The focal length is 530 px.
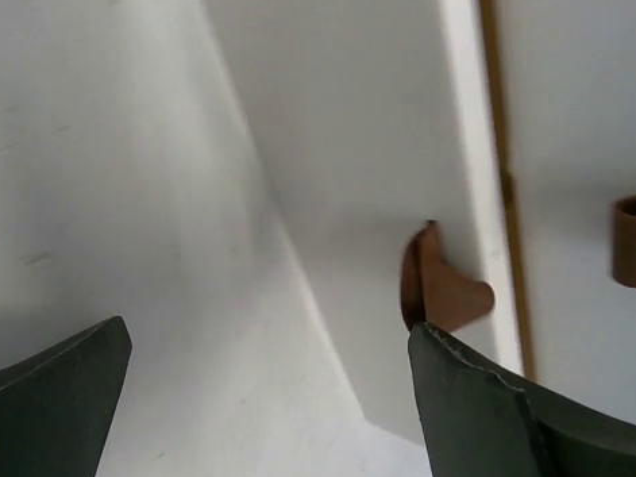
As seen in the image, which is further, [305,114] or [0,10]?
[305,114]

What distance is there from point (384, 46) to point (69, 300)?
0.102 meters

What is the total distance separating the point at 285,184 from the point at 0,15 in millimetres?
93

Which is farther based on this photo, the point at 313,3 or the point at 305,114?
the point at 305,114

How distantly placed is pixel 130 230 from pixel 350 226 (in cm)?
6.8

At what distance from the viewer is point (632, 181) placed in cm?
13.1

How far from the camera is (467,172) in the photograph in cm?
13.5

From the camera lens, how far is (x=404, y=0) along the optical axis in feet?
0.396

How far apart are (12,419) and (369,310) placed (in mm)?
129

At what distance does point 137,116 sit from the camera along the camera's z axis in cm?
14.5

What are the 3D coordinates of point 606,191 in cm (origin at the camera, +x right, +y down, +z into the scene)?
(7.1, -1.2, 13.5)

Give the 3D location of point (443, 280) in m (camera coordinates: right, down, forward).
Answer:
(0.035, 0.012, 0.150)

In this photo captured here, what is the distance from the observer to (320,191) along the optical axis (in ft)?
0.564

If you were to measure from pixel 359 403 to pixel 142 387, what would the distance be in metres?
0.118

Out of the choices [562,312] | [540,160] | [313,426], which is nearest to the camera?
[540,160]

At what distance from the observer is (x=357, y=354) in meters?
0.217

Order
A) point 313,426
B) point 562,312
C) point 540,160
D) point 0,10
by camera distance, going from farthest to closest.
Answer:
point 313,426 → point 562,312 → point 540,160 → point 0,10

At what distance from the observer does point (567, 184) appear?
0.461ft

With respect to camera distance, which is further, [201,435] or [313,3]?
[201,435]

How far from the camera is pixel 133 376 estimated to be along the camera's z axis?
6.01 inches

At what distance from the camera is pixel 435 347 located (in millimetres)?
127

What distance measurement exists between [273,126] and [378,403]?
5.17 inches

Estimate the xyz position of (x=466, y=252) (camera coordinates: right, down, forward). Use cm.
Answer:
(4.1, 0.4, 14.9)
